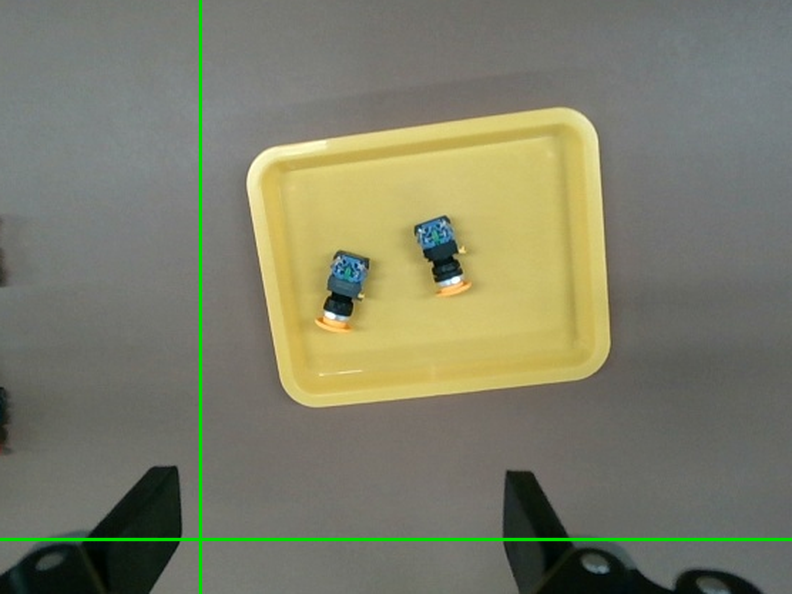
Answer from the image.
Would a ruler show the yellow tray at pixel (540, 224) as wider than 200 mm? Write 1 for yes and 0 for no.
1
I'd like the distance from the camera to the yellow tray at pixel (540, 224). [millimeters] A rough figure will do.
549 mm
